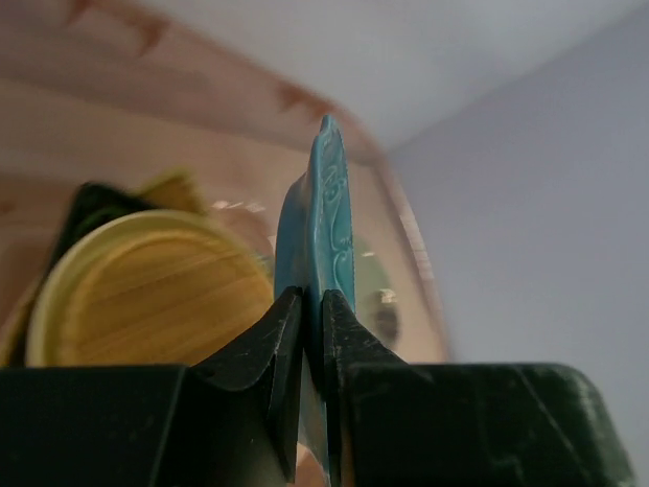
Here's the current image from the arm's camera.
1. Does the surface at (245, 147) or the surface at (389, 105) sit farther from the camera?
The surface at (389, 105), by depth.
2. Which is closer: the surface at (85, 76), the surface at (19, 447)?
Looks like the surface at (19, 447).
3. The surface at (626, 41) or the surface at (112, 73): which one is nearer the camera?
The surface at (112, 73) is closest.
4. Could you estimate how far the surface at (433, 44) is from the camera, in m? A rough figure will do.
Estimated at 0.49 m.
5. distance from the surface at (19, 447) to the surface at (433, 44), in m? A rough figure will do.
Looks like 0.54 m.
